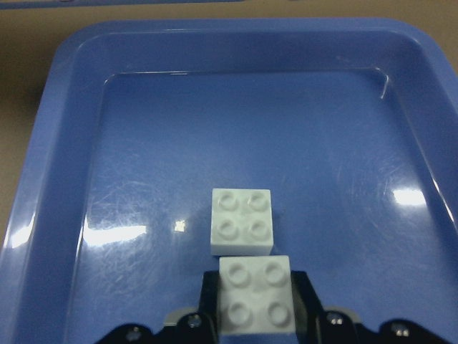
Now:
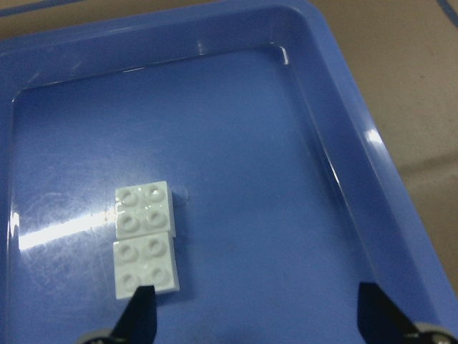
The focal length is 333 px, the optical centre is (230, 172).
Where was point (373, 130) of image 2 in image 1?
out of view
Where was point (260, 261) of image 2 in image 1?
[365, 297]
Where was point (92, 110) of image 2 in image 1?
[185, 105]
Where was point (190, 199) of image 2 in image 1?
[286, 213]
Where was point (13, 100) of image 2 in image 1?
[104, 82]
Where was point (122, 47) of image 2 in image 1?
[227, 48]
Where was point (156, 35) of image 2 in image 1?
[264, 41]
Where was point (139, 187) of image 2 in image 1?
[241, 191]
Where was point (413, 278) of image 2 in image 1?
out of view
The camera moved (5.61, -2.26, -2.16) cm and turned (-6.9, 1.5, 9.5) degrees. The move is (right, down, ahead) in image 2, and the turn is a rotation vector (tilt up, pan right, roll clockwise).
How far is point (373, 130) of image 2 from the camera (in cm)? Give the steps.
Same point in image 1: out of view, so can't triangulate
Depth by eye ≈ 20.6 cm
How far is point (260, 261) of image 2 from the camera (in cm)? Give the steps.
Same point in image 1: (365, 297)
Lens distortion: small
Corrected for the turn = (365, 297) rotated by (6.9, -1.5, -9.5) degrees = (365, 230)
Parallax in x = 365 − 260 = 105 px
Pixels from centre = 365 − 230 = 135 px
Depth = (focal length × move right − pixels from centre × move ahead) ÷ parallax = (333 × 5.61 − 135 × (-2.16)) ÷ 105 = (1868.13 − (-291.6)) ÷ 105 = 2159.73 ÷ 105 = 20.6 cm
